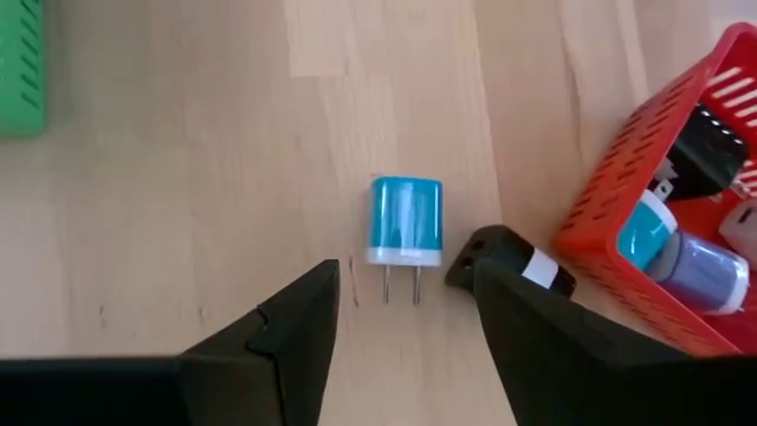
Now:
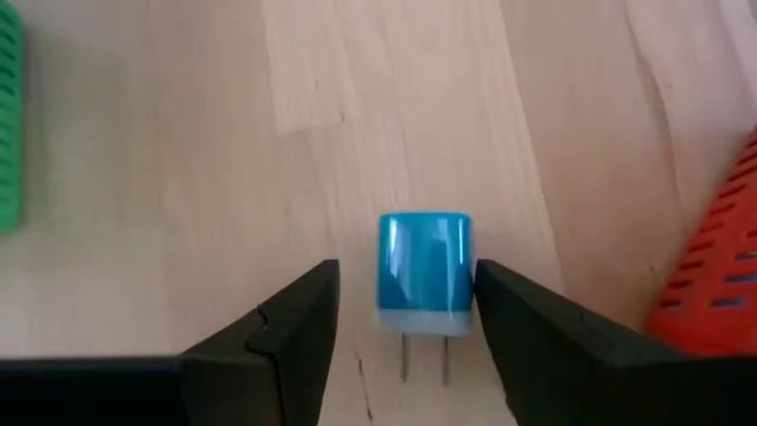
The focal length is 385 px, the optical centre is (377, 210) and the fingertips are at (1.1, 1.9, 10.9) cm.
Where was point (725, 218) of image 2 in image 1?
[606, 171]
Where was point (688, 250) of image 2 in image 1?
[583, 192]
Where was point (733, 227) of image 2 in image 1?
[609, 176]
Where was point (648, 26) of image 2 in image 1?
[572, 29]
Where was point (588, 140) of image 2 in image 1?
[526, 110]
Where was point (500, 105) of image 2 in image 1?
[467, 77]
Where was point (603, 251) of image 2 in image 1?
[530, 192]
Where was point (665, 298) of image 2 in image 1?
[566, 223]
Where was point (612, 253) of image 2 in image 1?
[535, 194]
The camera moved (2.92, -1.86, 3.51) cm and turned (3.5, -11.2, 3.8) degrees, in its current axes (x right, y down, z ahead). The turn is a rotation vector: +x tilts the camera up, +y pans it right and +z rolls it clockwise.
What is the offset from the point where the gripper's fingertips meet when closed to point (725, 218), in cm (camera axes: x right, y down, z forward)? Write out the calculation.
Match in image 1: (606, 171)
Lens distortion: small
Corrected for the turn = (606, 171) rotated by (-3.5, 11.2, -3.8) degrees = (718, 171)
Disparity in y = 171 - 218 = -47 px
Pixels from centre = 171 - 210 = -39 px
Depth = (focal length · move down - pixels from centre · move ahead) / disparity = (385 · (-1.86) - (-39) · 3.51) / (-47) = (-716.1 - (-136.89)) / (-47) = -579.21 / (-47) = 12.3 cm
Right of the camera ≈ 11.3 cm
Down from the camera ≈ 0.3 cm
From the fingertips = (right, down, depth) - fingertips = (11.3, 0.3, 12.3) - (1.1, 1.9, 10.9) = (10.2, -1.6, 1.4) cm
If I closed now, would that point be between the fingertips? no
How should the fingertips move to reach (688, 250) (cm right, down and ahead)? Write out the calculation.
Match in image 1: (583, 192)
Lens distortion: small
Corrected for the turn = (583, 192) rotated by (-3.5, 11.2, -3.8) degrees = (691, 197)
Disparity in y = 197 - 250 = -53 px
Pixels from centre = 197 - 210 = -13 px
Depth = (focal length · move down - pixels from centre · move ahead) / disparity = (385 · (-1.86) - (-13) · 3.51) / (-53) = (-716.1 - (-45.63)) / (-53) = -670.47 / (-53) = 12.7 cm
Right of the camera = (x - centre x) · depth / focal length = (688 - 377) · 12.7 / 385 = 10.3 cm
Down from the camera = (y - centre y) · depth / focal length = (250 - 210) · 12.7 / 385 = 1.3 cm
From the fingertips = (right, down, depth) - fingertips = (10.3, 1.3, 12.7) - (1.1, 1.9, 10.9) = (9.2, -0.6, 1.8) cm
If I closed now, would that point be between the fingertips? no
